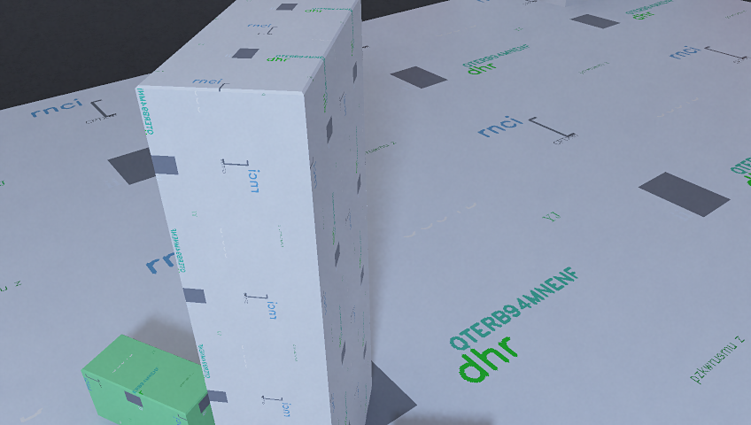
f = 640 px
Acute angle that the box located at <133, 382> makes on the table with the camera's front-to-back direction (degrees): 64
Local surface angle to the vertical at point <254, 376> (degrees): 0
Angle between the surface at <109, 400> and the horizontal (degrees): 90
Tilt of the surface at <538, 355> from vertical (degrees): 90
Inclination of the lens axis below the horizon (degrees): 33
